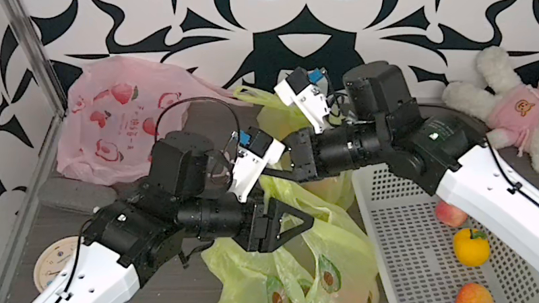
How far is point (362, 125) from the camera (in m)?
0.624
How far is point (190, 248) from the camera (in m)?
0.652
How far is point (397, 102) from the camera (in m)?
0.576
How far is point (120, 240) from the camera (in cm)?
51.6
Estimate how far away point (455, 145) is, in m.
0.546
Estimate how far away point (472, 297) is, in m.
0.849
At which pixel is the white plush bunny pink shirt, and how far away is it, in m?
(527, 118), 1.096 m
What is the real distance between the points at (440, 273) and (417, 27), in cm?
53.2
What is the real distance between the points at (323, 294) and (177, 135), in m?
0.305
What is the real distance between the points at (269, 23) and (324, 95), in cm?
49.4
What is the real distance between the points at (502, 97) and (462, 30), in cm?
17.4
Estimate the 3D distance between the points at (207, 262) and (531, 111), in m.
0.777
